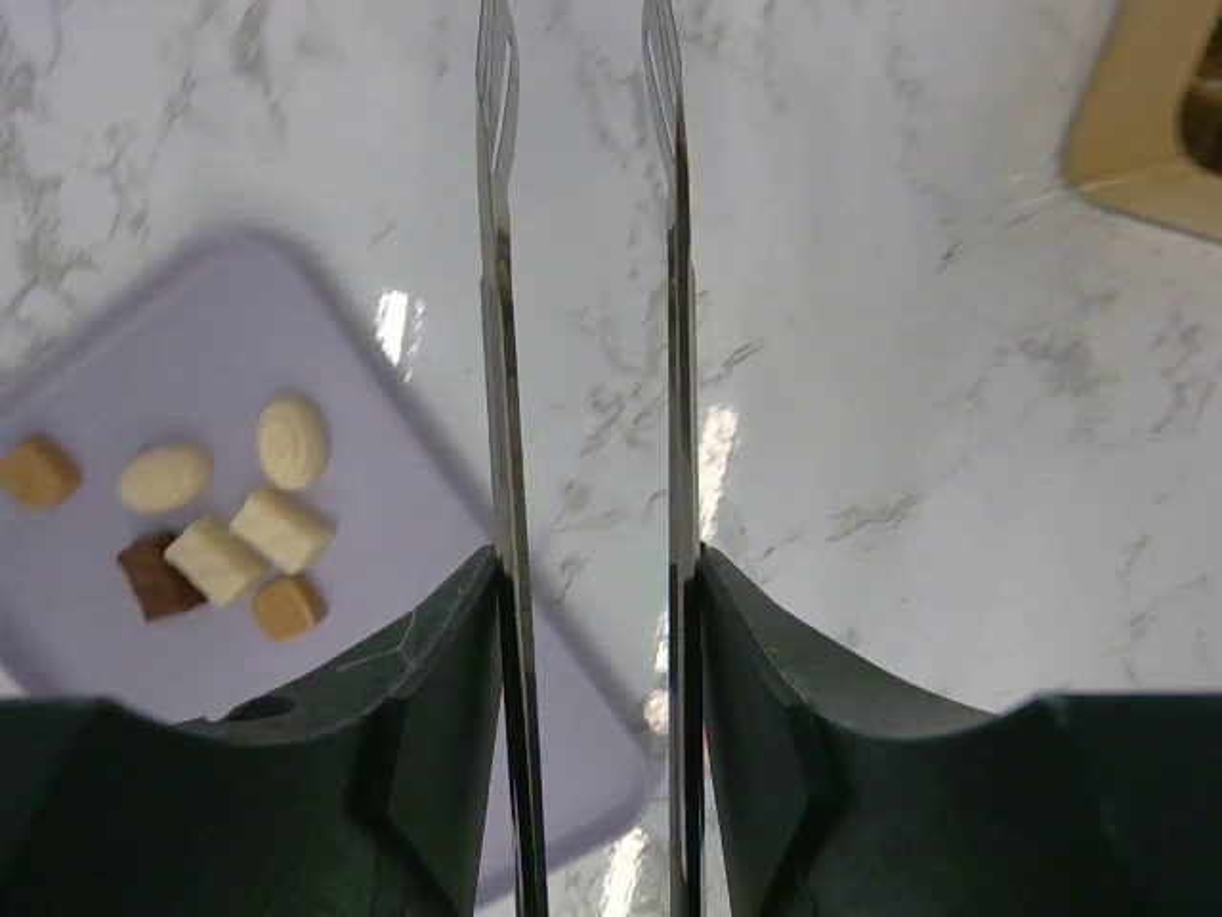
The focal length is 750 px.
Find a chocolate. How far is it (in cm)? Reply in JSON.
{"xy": [163, 591], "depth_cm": 31.2}
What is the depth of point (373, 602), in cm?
32.4
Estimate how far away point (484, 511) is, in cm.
31.3
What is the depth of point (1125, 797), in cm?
3.2
